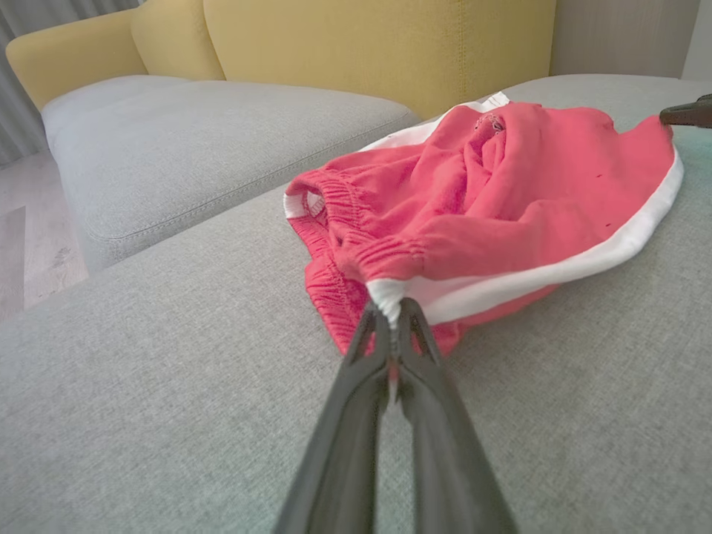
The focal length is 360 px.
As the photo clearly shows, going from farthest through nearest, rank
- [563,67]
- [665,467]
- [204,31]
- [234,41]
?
[204,31] → [234,41] → [563,67] → [665,467]

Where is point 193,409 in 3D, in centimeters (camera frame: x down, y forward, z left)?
(6.0, 15.6, 6.8)

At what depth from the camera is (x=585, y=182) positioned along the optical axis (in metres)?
0.21

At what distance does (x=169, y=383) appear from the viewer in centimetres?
17.1

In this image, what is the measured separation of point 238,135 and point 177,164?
0.335ft

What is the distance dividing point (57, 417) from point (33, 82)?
264.7 centimetres

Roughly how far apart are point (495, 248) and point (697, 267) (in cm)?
12.2

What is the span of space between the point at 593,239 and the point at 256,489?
0.18 metres

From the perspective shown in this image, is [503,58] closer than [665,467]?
No

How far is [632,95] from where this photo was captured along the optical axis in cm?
37.5

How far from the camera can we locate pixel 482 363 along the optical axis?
0.14 m

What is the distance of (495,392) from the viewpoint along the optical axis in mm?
133

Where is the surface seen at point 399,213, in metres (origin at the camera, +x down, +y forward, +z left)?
(-0.029, 0.196, -0.024)

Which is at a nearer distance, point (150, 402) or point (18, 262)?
point (150, 402)

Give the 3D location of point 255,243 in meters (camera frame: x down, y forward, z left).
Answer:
(-0.016, 0.263, 0.070)

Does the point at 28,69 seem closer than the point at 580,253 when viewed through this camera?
No

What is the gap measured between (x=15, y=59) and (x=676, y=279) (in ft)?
9.37

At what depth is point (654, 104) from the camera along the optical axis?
1.112 ft

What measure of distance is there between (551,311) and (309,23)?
91.8 cm

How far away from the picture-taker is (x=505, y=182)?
17.7 centimetres

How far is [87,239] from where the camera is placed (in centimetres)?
50.2

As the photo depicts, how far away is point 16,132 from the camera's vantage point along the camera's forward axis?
2.66m

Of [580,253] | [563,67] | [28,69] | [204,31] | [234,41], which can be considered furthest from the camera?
[28,69]
